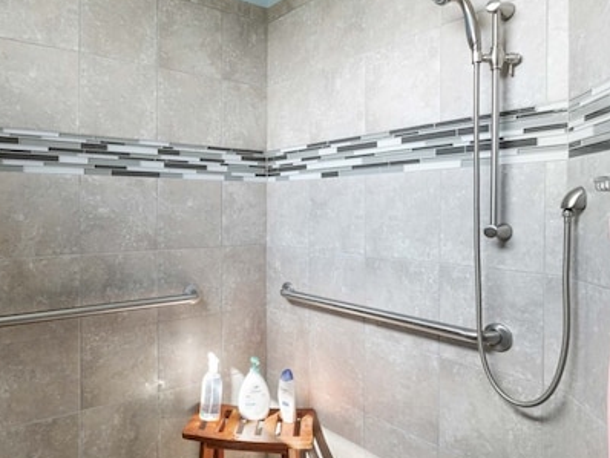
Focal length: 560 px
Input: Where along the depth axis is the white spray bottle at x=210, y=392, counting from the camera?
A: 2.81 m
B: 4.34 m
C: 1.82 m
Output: C
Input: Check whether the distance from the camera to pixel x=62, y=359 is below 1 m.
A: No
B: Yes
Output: A
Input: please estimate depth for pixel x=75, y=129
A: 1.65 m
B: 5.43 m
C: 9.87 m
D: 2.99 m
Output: A
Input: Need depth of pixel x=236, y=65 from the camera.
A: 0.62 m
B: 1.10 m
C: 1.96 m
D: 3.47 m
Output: C
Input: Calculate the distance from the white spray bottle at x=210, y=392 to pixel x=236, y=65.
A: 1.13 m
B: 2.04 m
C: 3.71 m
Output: A
